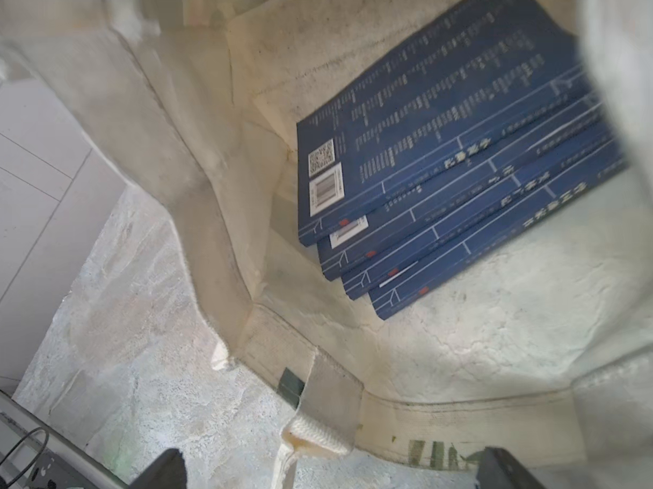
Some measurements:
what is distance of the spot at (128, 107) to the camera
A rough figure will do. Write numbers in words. Four inches.
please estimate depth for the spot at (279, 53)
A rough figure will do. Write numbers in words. Eleven inches.
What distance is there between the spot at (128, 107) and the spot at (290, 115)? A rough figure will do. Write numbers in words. Seven inches.
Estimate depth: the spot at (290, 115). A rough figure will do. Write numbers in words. Eleven inches.
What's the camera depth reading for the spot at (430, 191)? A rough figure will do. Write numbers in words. Eight inches.
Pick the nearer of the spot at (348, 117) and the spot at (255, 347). The spot at (255, 347).
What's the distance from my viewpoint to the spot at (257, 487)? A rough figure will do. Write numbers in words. Nine inches.
